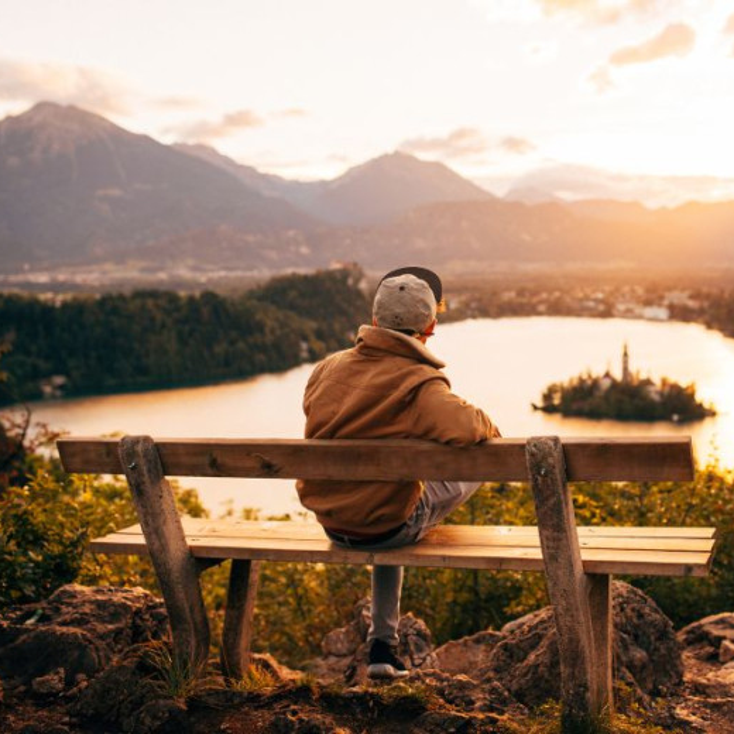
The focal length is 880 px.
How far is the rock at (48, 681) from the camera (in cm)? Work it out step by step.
Endpoints: (30, 687), (65, 673)
True size ≈ 17.7 cm
Size in pixels = √((65 - 30)² + (687 - 673)²) = 38 px
Distance = focal length · true size / size in pixels = 880 · 17.7 / 38 = 409.9 cm
